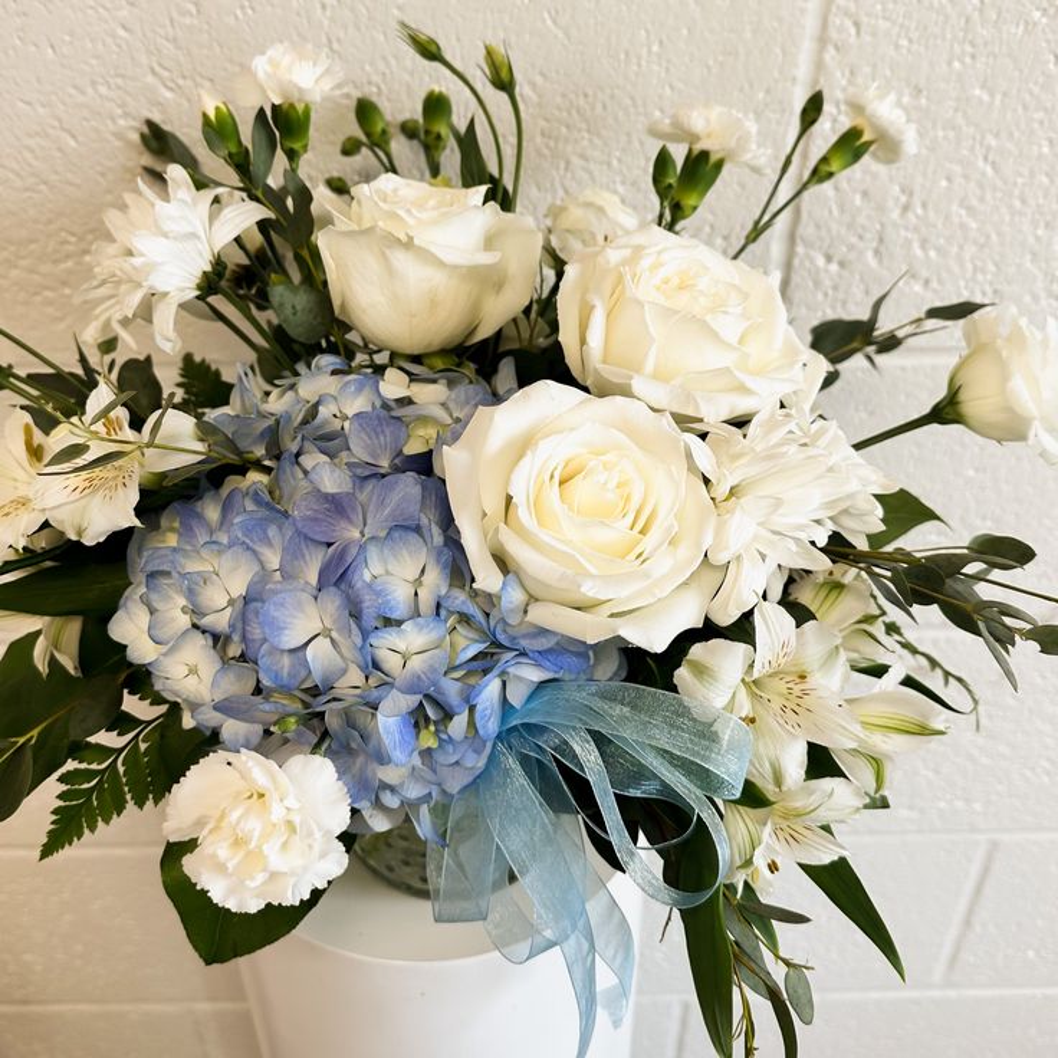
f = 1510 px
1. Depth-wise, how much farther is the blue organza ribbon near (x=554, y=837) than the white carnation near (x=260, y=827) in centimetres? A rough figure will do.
About 9 cm.
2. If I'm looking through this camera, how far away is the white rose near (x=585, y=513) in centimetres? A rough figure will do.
About 56 cm.
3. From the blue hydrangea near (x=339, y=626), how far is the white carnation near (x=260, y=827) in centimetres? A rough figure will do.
About 8 cm.
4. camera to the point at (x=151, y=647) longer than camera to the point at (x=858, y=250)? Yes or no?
No.
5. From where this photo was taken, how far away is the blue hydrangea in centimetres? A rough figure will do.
About 56 cm.
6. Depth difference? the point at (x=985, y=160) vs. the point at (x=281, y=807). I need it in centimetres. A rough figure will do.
About 23 cm.
